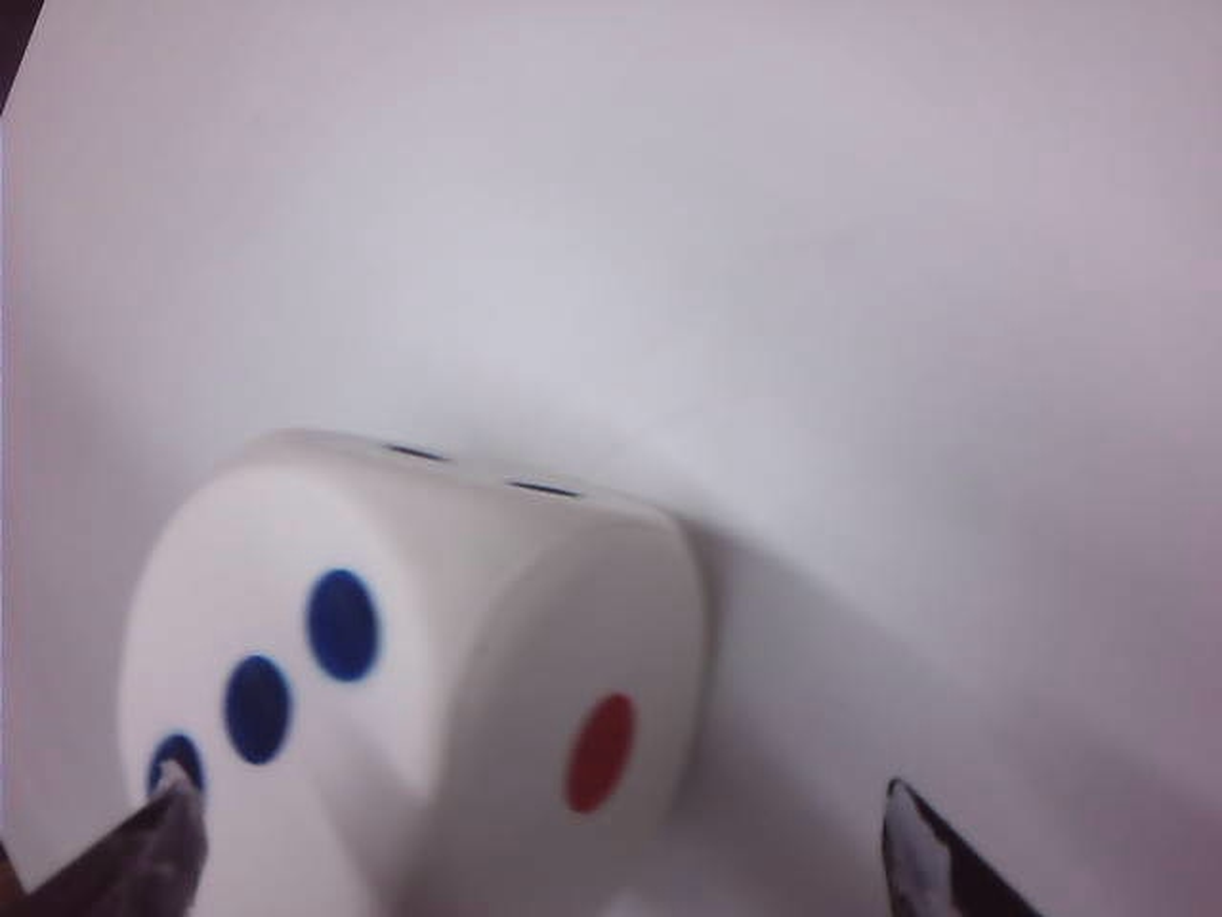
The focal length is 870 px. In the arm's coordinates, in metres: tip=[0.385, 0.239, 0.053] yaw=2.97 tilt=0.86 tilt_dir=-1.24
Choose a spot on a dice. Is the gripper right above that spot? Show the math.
Dice: at (422, 669)
Going straight down, the gripper lands at: (814, 714)
Offset right in the image ≈ -0.027 m
Offset up in the image ≈ 0.011 m
Image right, in the arm's axes = (cos(yaw), sin(yaw)) = (cos(2.97), sin(2.97)) = (-0.985, 0.171)
Image up, in the arm's axes = (-sin(yaw), cos(yaw)) = (-0.171, -0.985)
Move = offset right × image right + offset up × image up = -0.027 × (-0.985, 0.171) + 0.011 × (-0.171, -0.985) = (0.025, -0.015) m
Goal = tip + move = (0.385, 0.239) + (0.025, -0.015) = (0.410, 0.224) m
Length of the move = √(0.025² + (-0.015)²) = 0.029 m
Lined up (within 0.02 m)? 0.029 ≥ 0.02, so no
